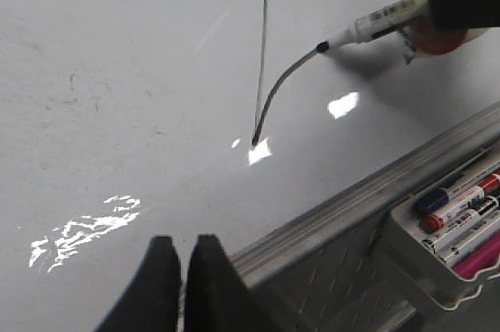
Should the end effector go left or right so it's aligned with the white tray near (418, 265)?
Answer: I'm going with right.
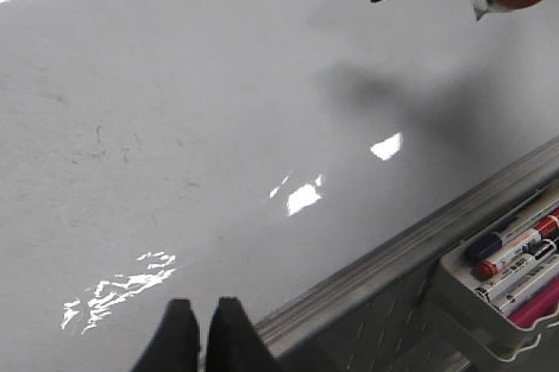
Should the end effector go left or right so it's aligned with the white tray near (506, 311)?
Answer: I'm going with right.
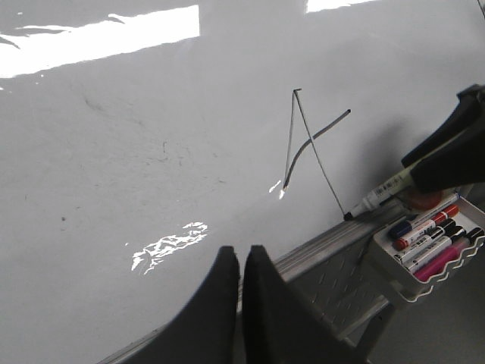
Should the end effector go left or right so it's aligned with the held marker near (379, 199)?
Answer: I'm going with right.
